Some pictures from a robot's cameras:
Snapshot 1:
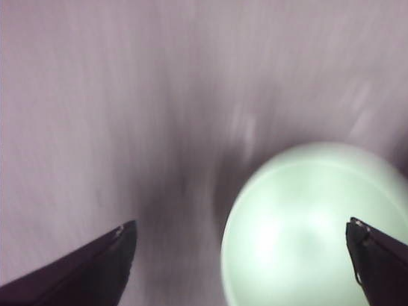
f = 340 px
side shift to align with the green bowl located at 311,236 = 6.2 cm right
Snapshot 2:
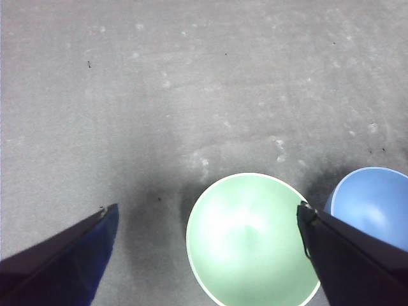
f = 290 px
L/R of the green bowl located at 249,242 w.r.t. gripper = Right
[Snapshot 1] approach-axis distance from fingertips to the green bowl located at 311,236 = 14.6 cm
